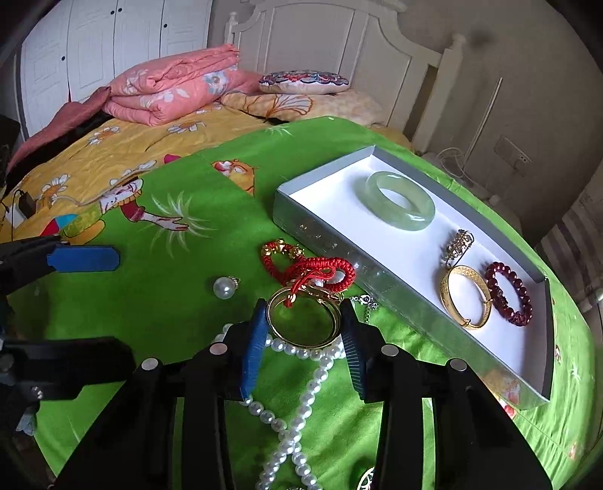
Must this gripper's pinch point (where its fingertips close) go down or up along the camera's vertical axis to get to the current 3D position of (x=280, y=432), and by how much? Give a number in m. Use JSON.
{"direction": "down", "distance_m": 0.056}

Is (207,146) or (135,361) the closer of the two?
(135,361)

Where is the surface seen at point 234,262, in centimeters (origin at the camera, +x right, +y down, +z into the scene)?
(-4.7, 0.9, 15.6)

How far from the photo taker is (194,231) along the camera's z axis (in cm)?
16.7

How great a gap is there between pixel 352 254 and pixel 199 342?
0.107 m

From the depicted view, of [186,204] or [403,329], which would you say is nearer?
[403,329]

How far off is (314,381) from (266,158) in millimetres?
230

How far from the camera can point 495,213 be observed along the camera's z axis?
0.283 metres

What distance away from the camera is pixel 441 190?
0.232m

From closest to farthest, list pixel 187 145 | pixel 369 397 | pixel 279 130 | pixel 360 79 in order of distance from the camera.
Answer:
pixel 369 397
pixel 279 130
pixel 187 145
pixel 360 79

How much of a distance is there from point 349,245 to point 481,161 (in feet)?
3.160

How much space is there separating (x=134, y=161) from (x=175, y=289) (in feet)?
1.986

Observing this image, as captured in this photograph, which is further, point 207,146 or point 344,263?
point 207,146

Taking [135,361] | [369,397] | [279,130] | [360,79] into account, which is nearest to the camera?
[369,397]

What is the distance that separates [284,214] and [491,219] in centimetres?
32.1

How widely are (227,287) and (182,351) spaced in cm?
4.8

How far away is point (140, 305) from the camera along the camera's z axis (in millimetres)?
122

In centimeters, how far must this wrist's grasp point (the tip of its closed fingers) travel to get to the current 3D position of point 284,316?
1.5

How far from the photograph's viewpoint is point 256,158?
0.809 ft

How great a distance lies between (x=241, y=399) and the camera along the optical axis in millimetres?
62

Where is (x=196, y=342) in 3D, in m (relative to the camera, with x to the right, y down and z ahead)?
(-0.062, 0.054, 0.117)

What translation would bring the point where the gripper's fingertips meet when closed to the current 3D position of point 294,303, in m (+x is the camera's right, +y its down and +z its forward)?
(-0.007, -0.003, 0.014)

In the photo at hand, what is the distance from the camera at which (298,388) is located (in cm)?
11.0

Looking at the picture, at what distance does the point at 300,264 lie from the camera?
0.425 feet

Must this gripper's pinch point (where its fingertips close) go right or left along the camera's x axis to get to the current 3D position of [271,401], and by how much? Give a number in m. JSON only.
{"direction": "left", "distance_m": 0.018}

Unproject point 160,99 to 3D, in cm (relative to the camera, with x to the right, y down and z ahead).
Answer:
(-52.5, -54.9, 59.9)

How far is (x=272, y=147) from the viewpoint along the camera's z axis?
0.270 metres
